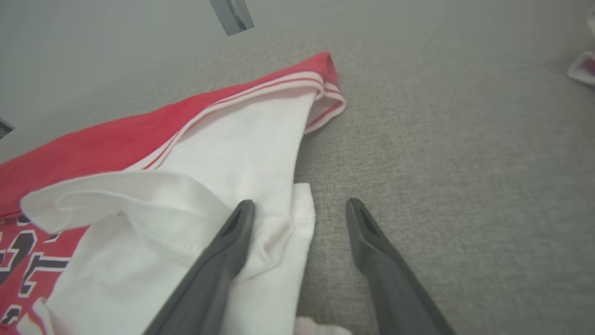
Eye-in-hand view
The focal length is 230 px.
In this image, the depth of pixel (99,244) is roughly 11 cm.
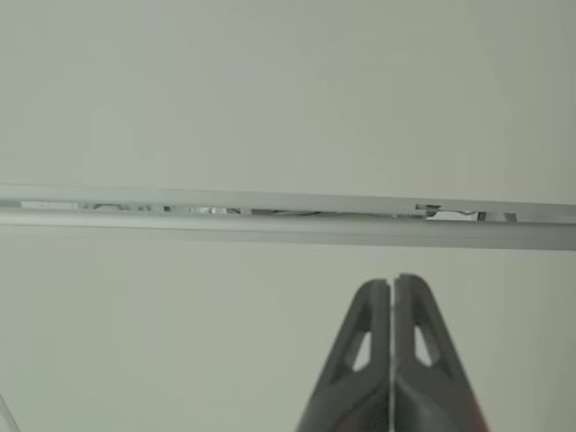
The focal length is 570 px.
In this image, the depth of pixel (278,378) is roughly 97 cm.
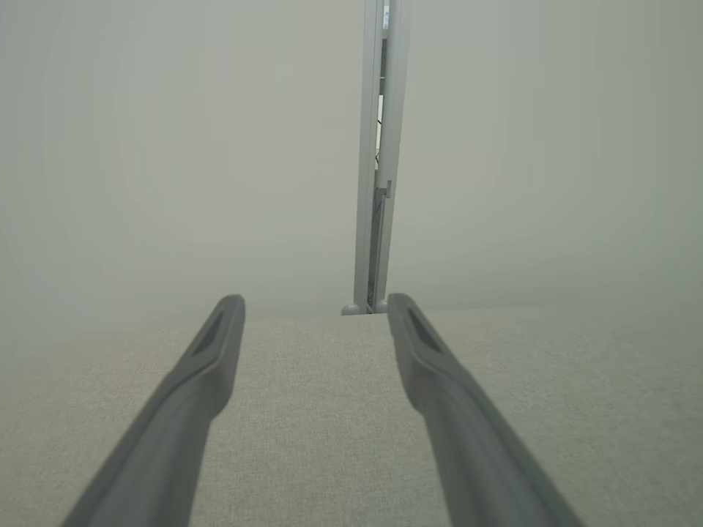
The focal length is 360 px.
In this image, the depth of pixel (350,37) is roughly 61 cm.
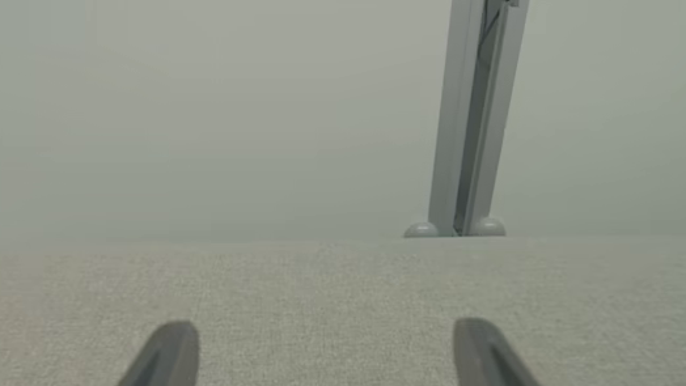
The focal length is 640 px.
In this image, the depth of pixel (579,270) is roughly 39 cm.
